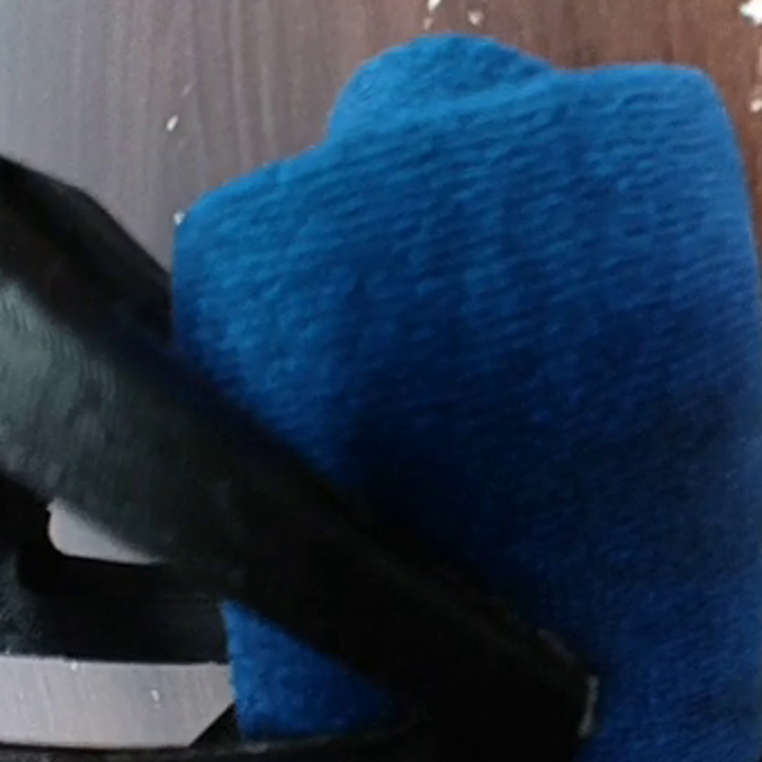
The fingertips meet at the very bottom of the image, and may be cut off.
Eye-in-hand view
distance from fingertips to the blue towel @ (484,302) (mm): 65
